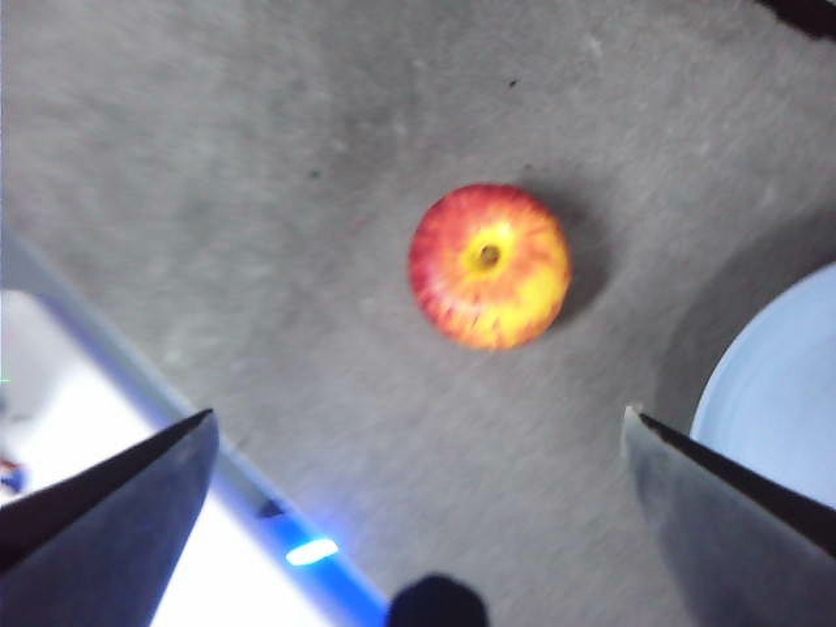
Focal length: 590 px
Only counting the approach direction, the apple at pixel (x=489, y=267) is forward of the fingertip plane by 0.12 m.
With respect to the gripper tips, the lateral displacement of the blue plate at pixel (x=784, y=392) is 0.16 m to the right.
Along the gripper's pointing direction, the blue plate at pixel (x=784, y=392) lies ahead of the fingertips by 0.11 m.
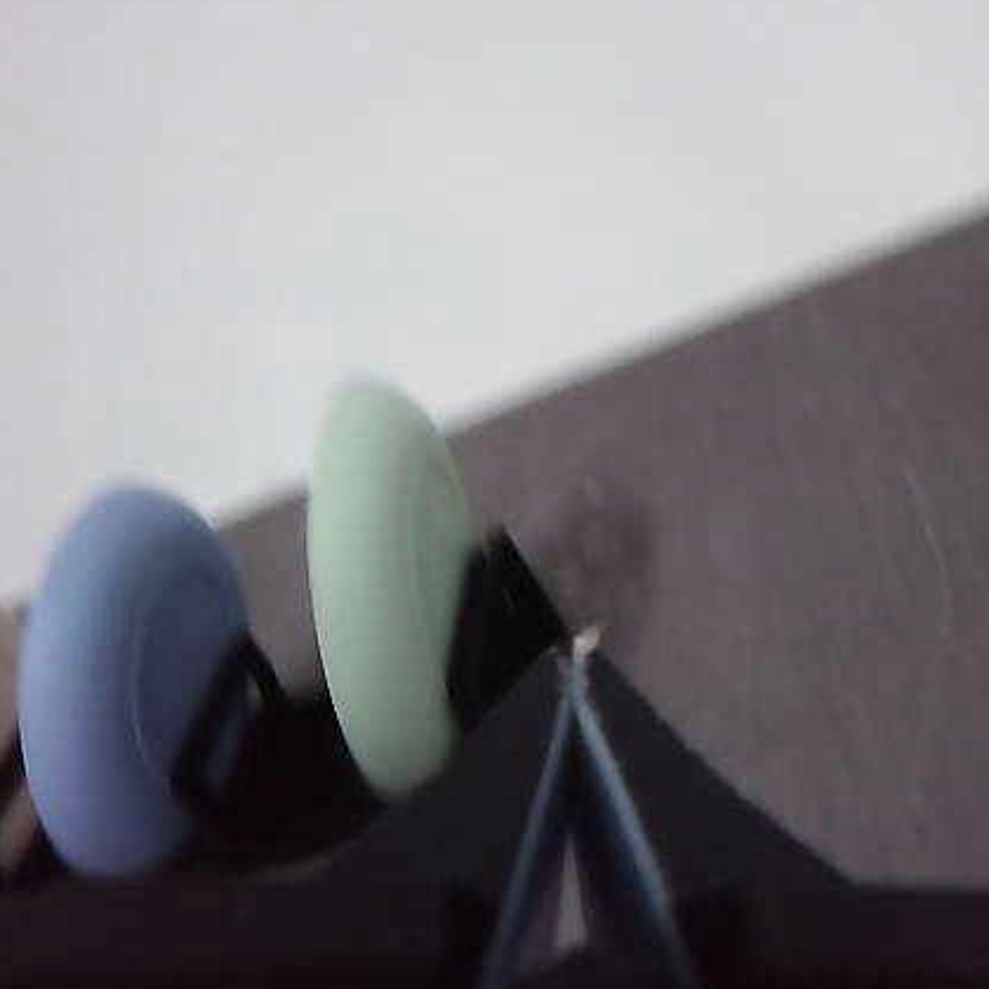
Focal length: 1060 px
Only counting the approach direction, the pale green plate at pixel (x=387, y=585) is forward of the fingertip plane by 0.25 m.
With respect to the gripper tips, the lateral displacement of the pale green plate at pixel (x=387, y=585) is 0.07 m to the left.
